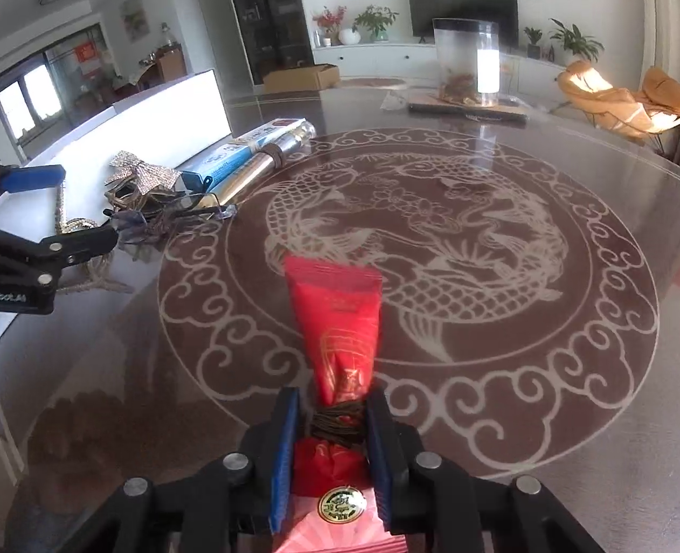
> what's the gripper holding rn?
It's holding a shiny red packet with a dark tie around its middle.
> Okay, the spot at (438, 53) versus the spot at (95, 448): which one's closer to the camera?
spot at (95, 448)
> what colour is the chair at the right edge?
Orange-tan
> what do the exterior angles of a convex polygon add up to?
They add up to 360 degrees, taking one at each vertex.
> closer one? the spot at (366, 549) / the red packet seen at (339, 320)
spot at (366, 549)
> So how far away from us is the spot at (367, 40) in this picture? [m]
2.366
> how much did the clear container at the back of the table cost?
Can't tell the container's price from a photo.
